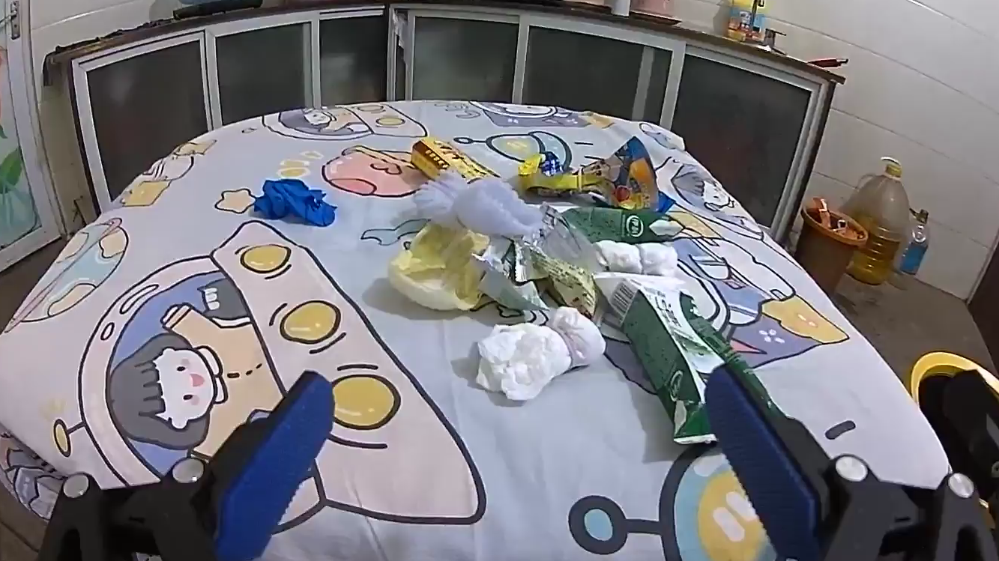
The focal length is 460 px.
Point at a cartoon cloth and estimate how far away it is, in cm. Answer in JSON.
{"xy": [174, 320], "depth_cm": 27.8}
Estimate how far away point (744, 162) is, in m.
1.37
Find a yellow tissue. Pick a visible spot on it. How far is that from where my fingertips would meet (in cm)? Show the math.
Where the fingertips would meet: at (516, 364), depth ≈ 13.1 cm
Yellow tissue: at (436, 273), depth ≈ 34.6 cm
Ahead = object depth − fingertip depth = 34.6 − 13.1 = 21.5 cm
Right of the fingertips ≈ -6.1 cm
Down from the fingertips ≈ -1.3 cm
Distance = √(ahead² + right² + down²) = √(21.5² + (-6.1)² + (-1.3)²) = 22.4 cm
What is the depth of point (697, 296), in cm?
39.1
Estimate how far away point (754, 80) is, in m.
1.24
